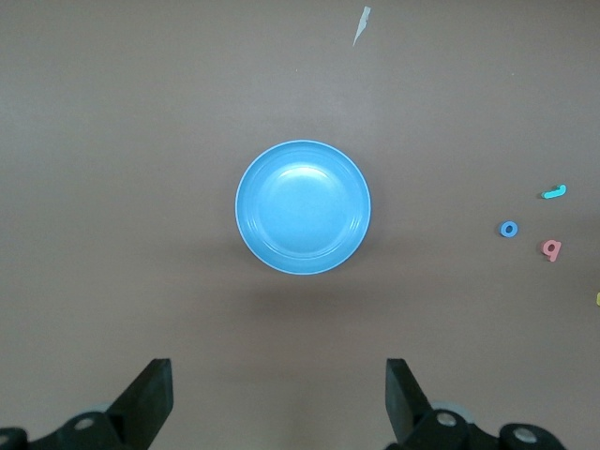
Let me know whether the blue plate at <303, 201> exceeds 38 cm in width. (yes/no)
No

